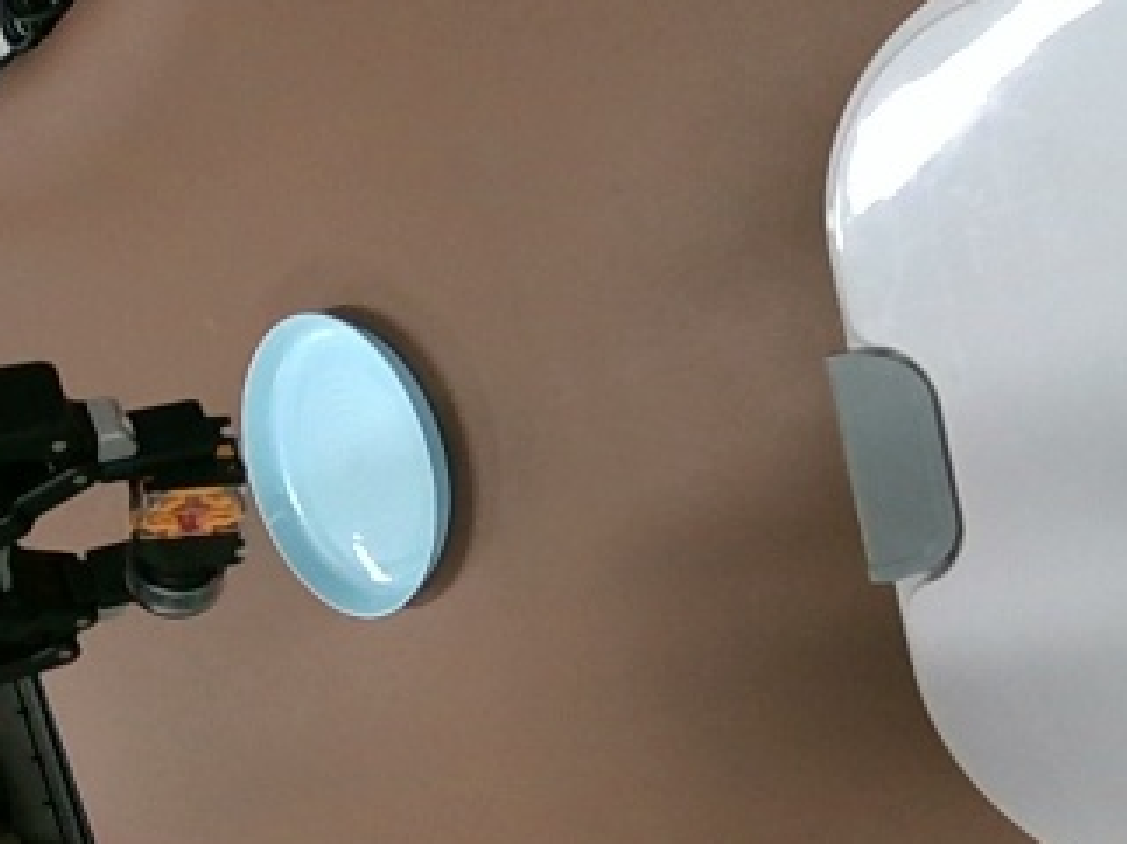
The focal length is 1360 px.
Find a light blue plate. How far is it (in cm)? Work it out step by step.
Position in the image: (344, 439)
Endpoints: (306, 317), (389, 610)
Span in the image = √((389 − 306)² + (610 − 317)²) = 305 px
True span ≈ 18.1 cm
Depth = focal length × true span / span in the image = 1360 × 18.1 / 305 = 80.7 cm
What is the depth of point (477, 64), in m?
0.68
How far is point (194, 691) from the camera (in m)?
1.06
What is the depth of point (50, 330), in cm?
110.9
